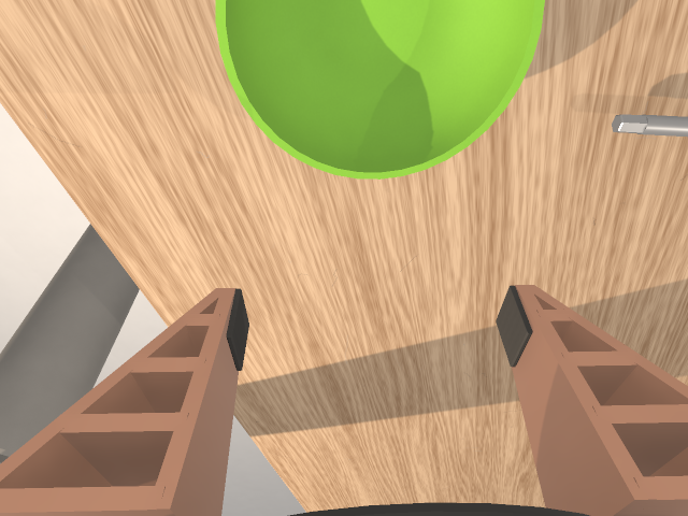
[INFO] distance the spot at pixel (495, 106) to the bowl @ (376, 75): 48 mm
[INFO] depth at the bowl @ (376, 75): 174 mm
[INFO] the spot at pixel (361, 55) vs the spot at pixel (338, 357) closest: The spot at pixel (361, 55)
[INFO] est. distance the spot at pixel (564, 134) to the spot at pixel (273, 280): 163 mm
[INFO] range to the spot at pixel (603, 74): 178 mm
